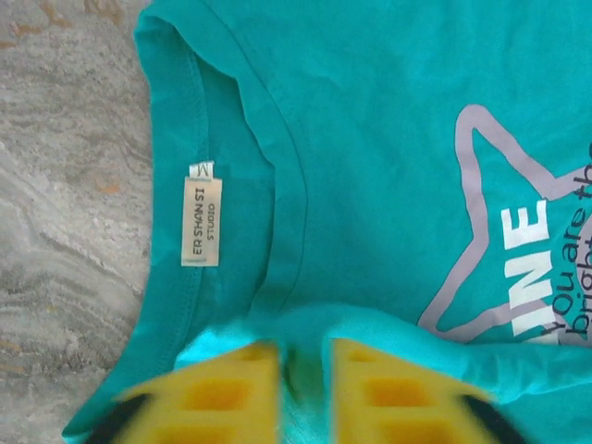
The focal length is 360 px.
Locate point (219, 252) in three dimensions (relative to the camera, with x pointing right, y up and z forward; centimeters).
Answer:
(-3.6, -1.3, 16.4)

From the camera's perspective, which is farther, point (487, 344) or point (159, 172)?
point (487, 344)

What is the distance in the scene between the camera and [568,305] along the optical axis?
0.219 meters

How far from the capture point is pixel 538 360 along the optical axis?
0.205 metres

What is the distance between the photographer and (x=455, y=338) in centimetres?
20.1

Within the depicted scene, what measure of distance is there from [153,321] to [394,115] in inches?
5.80

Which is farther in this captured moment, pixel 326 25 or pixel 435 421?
pixel 326 25

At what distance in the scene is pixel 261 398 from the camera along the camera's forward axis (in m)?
0.063

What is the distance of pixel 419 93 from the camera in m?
0.180

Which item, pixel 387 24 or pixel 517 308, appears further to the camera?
pixel 517 308

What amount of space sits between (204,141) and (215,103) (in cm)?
1.8

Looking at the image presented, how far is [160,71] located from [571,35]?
21.7 cm

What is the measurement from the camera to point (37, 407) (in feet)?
0.500

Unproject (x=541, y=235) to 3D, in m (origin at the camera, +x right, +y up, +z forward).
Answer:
(0.141, -0.007, 0.210)

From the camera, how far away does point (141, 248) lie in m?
0.158

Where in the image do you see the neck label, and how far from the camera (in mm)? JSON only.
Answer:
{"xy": [202, 215], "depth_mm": 162}

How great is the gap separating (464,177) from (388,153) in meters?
0.049

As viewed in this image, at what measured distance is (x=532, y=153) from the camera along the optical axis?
0.670ft
